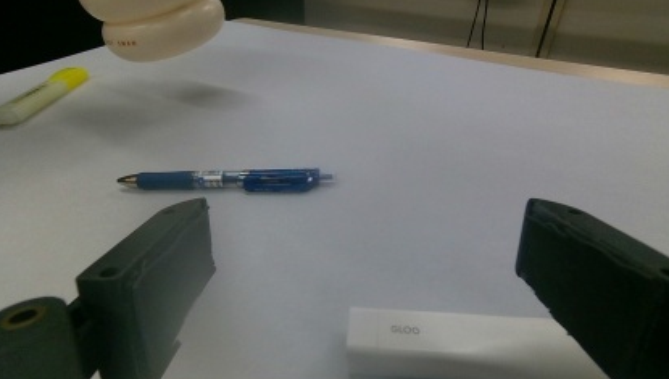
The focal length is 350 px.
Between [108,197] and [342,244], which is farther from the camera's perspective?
[108,197]

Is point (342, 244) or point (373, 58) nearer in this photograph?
point (342, 244)

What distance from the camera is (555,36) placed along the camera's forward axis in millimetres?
1258

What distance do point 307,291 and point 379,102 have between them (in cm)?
20.9

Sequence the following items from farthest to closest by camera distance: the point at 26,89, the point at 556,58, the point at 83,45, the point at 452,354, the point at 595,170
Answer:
the point at 556,58, the point at 83,45, the point at 26,89, the point at 595,170, the point at 452,354

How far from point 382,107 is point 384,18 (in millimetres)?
1375

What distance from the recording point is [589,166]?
232mm

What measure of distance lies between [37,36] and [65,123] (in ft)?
1.58

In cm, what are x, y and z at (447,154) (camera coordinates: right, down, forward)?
(8.1, -2.6, 25.3)

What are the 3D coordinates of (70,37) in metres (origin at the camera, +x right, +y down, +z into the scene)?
(-0.517, -0.297, 0.676)

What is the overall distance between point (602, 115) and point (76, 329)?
1.163 ft

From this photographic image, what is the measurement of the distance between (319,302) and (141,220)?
5.05 inches

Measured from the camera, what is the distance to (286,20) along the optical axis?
1.28m

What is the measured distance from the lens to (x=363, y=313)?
13.5 cm

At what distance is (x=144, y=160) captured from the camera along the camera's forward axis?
0.874ft

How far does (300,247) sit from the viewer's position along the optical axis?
0.623ft

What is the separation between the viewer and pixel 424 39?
147.2cm

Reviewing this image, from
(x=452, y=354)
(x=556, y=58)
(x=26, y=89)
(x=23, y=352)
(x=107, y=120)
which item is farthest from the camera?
(x=556, y=58)

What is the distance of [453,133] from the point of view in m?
0.28

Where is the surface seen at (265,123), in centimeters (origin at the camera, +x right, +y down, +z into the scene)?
(-6.0, -5.7, 30.4)

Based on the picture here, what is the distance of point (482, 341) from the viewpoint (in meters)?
0.12

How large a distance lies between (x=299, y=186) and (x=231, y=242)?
0.06m

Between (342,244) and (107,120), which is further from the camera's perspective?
(107,120)
